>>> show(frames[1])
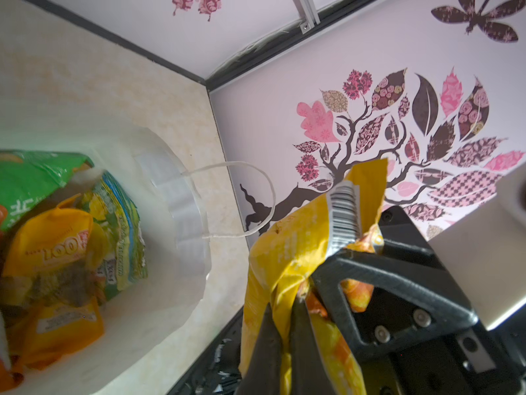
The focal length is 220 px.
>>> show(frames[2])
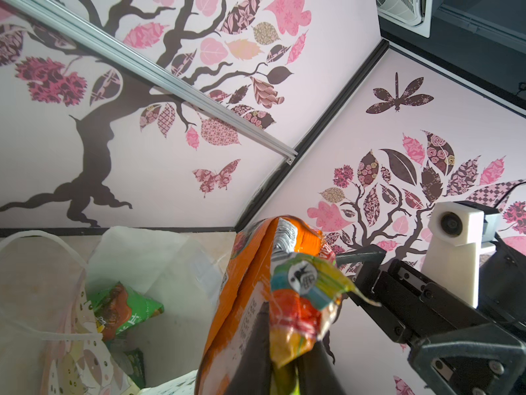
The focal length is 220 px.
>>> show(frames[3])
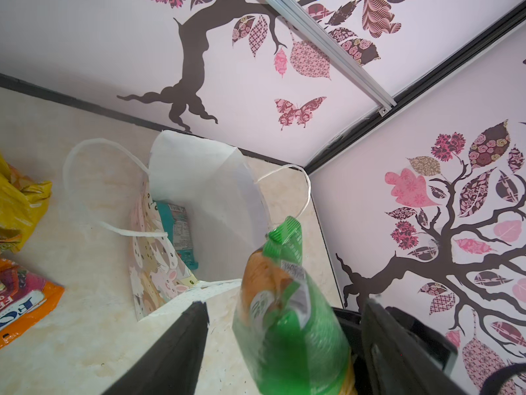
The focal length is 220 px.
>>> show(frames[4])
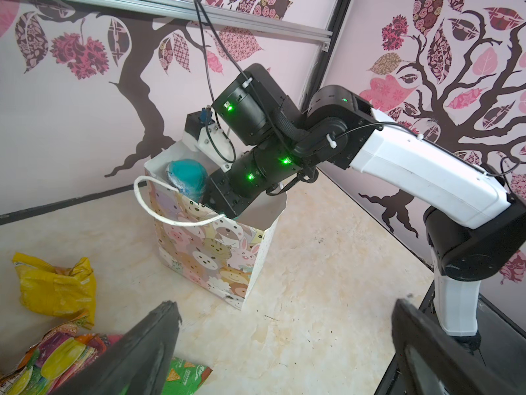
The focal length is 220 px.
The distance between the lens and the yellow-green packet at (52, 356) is thirty-four centimetres.
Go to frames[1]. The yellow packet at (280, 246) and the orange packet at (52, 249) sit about twenty-eight centimetres from each other.
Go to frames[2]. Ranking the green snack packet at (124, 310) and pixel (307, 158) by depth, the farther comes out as pixel (307, 158).
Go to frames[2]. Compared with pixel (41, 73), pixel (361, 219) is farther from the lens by thirty-eight centimetres.
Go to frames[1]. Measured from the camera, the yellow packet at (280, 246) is eight centimetres away.
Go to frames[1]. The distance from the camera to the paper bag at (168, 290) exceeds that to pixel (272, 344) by twenty-one centimetres.
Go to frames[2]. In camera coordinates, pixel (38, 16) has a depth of thirty-two centimetres.
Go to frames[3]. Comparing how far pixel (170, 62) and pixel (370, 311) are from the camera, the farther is pixel (170, 62).
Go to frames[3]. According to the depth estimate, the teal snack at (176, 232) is fifty-one centimetres from the camera.
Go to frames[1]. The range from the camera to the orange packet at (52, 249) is twenty-five centimetres.
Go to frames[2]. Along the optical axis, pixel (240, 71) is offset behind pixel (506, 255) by thirty-six centimetres.
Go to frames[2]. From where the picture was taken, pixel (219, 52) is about fifty-one centimetres away.
